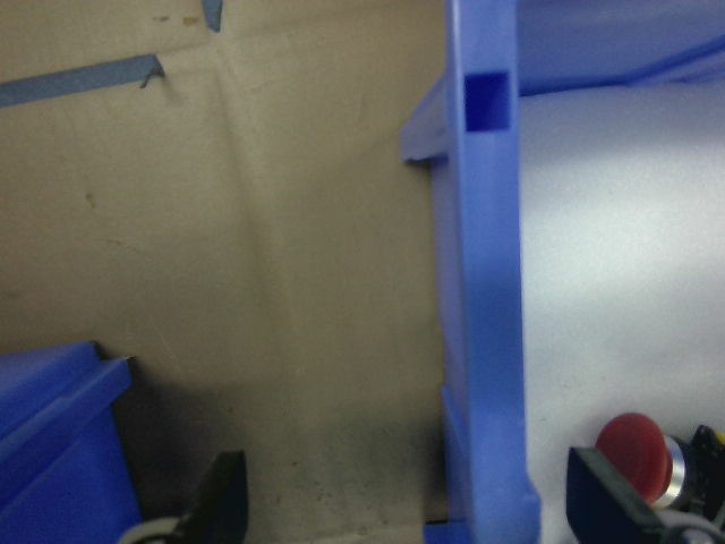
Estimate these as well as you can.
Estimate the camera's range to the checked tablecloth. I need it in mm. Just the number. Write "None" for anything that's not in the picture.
None
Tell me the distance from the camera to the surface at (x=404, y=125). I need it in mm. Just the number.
225
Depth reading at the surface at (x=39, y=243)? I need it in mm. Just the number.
234
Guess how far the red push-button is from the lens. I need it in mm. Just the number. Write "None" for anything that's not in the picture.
204
